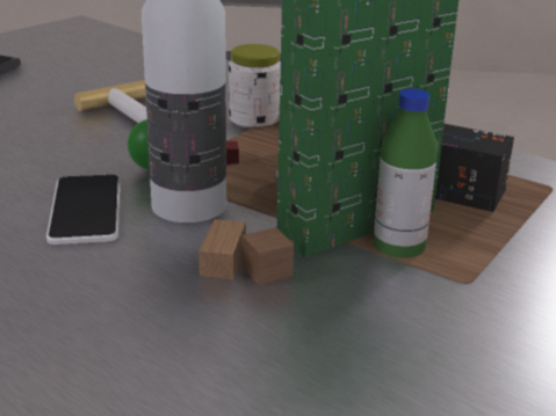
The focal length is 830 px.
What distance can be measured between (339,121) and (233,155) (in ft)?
0.910

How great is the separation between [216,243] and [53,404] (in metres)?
0.239

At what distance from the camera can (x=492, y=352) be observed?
744mm

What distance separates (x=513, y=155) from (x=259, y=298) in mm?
495

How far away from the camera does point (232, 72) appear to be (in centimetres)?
116.2

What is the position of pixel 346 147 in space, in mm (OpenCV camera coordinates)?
(71, -62, 849)

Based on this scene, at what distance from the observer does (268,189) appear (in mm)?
1021

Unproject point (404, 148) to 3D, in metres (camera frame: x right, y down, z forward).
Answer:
(0.127, -0.060, 0.827)

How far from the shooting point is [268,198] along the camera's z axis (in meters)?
0.999

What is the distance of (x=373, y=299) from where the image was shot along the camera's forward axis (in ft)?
2.677

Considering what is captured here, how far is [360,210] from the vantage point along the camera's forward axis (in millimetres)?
901

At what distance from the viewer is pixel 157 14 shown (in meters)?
0.839

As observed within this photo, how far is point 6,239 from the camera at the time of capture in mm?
905

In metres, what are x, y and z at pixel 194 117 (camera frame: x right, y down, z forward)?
(-0.089, -0.097, 0.884)

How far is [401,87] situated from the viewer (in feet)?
2.824
